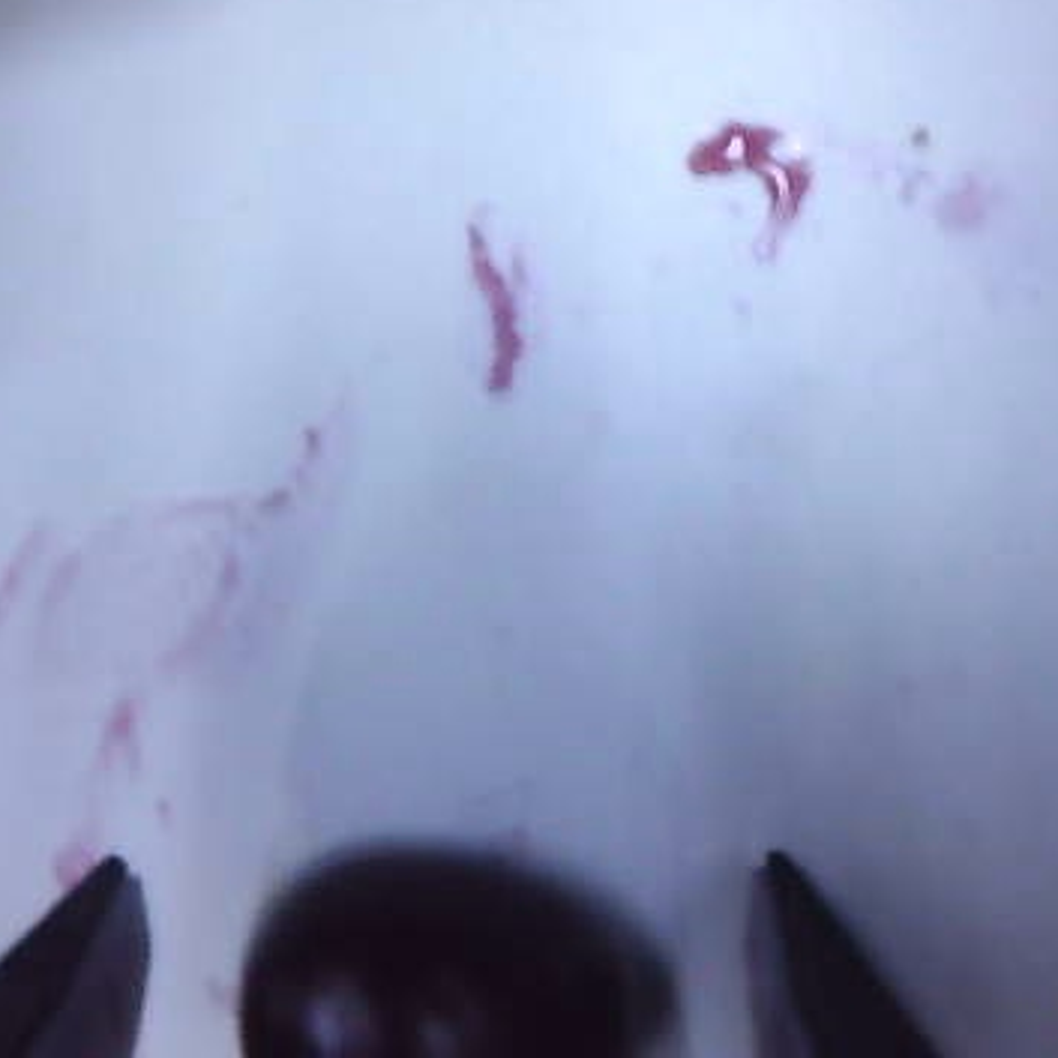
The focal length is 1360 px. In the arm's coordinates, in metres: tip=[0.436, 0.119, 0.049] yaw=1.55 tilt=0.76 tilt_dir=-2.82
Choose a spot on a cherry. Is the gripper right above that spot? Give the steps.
Cherry: pixel (457, 963)
Where the gripper would land: (468, 855)
Error right in the picture: about 0.001 m
Error up in the picture: about -0.007 m
Picture right, in the arm's axes = (cos(yaw), sin(yaw)) = (cos(1.55), sin(1.55)) = (0.021, 1.000)
Picture up, in the arm's axes = (-sin(yaw), cos(yaw)) = (-1.000, 0.021)
Move = error right * picture right + error up * picture up = 0.001 * (0.021, 1.000) + (-0.007) * (-1.000, 0.021) = (0.007, 0.001) m
Goal = tip + move = (0.436, 0.119) + (0.007, 0.001) = (0.443, 0.120) m
Distance to move = sqrt(0.007^2 + 0.001^2) = 0.007 m
Lined up (within 0.02 m)? 0.007 < 0.02, so yes
